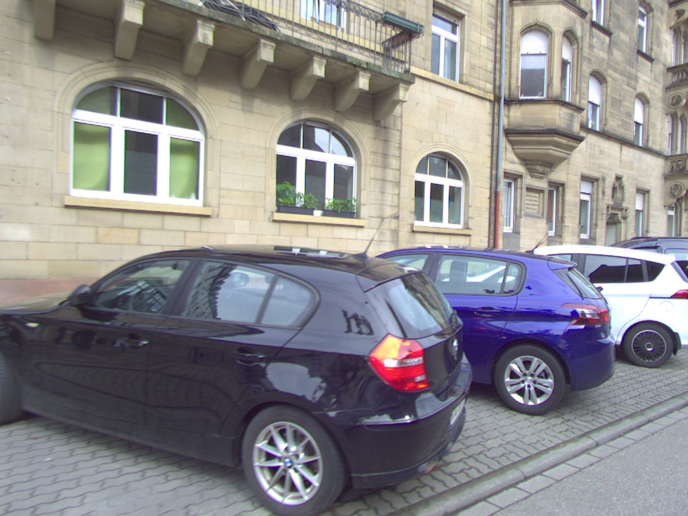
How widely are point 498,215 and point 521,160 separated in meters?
2.02

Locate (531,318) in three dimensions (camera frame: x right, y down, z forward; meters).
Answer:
(1.75, 0.54, 4.30)

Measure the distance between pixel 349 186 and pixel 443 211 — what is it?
309 centimetres

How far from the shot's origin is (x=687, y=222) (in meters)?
20.8

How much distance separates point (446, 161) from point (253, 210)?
5953 mm

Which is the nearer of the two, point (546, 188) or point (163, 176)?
point (163, 176)

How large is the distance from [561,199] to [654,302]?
10033mm

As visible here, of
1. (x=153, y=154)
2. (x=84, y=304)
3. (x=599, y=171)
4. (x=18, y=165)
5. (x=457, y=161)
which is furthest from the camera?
(x=599, y=171)

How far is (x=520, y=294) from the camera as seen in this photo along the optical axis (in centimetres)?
437

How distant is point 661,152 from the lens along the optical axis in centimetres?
1906

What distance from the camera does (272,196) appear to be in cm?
905

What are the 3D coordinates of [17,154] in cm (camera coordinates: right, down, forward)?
(-456, -141, 691)

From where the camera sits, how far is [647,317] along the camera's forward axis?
6.11 metres

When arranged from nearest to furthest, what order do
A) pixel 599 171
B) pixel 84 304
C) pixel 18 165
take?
pixel 84 304 < pixel 18 165 < pixel 599 171

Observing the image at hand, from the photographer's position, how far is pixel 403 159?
1133 centimetres

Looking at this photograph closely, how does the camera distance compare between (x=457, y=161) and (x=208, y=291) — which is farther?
(x=457, y=161)

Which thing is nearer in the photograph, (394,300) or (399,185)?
(394,300)

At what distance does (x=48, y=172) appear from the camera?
711 centimetres

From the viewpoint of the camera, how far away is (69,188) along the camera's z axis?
730 cm

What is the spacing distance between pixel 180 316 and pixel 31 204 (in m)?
5.39

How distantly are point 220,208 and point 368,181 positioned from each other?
10.9 ft

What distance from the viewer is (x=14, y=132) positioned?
688 cm

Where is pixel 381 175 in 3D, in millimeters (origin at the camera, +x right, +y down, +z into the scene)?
(840, -1774, 10470)
